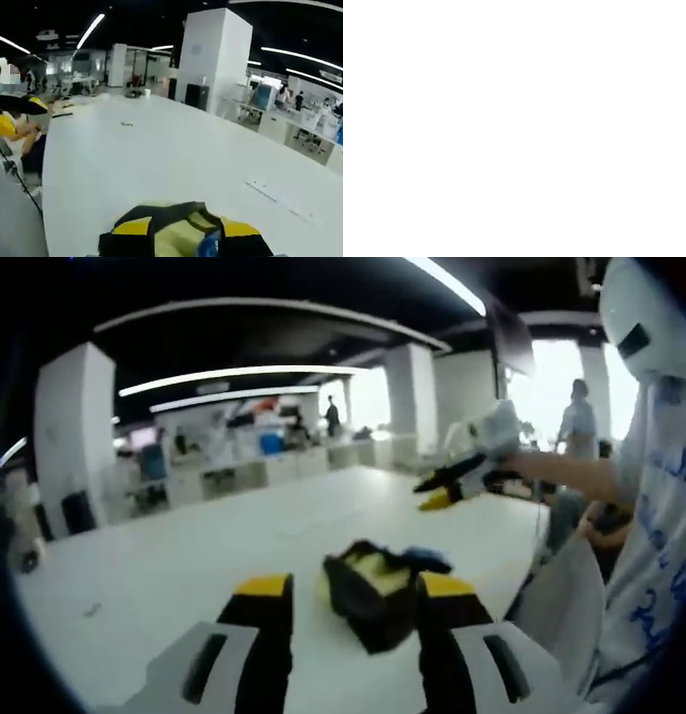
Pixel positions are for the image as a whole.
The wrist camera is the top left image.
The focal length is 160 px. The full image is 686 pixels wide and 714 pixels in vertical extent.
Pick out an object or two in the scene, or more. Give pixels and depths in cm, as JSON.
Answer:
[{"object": "white bench", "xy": [143, 162], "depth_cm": 53.8}]

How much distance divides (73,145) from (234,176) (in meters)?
0.633

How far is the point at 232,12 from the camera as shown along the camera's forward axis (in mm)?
2454

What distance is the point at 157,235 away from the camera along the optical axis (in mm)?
233

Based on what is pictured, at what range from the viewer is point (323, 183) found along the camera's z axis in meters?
0.473

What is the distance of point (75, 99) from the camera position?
1348 millimetres

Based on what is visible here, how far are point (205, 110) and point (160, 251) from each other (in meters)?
2.921

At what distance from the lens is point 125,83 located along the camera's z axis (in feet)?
26.400

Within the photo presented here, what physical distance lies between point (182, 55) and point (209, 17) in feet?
3.440

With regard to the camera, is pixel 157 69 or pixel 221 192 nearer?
pixel 221 192

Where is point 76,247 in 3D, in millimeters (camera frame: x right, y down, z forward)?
(-191, 216, 214)

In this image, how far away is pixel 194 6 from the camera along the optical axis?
2.846 m

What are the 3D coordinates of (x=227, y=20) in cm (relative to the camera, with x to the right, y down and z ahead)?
(96.0, -204.6, 246.7)

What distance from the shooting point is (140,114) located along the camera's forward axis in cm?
110.6

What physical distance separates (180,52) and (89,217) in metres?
3.725

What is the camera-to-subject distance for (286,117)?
2.049 metres

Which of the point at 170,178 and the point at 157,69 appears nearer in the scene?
the point at 170,178

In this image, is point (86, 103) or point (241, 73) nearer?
point (86, 103)
